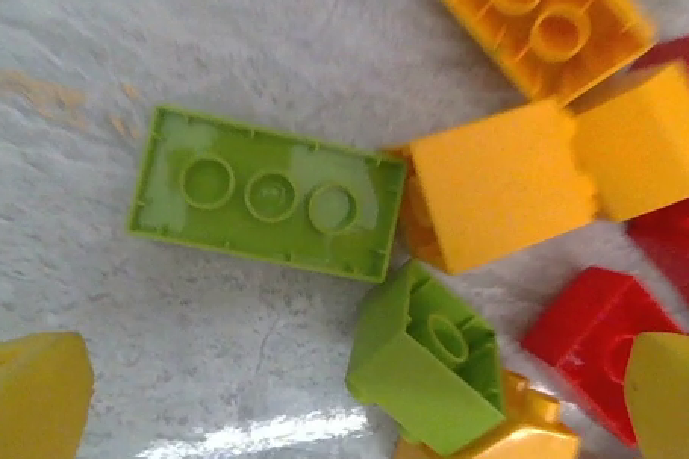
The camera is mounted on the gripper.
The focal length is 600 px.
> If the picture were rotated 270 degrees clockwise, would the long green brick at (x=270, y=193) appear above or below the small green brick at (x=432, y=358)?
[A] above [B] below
B
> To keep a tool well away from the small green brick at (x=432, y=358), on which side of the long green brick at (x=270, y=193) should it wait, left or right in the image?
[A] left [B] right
A
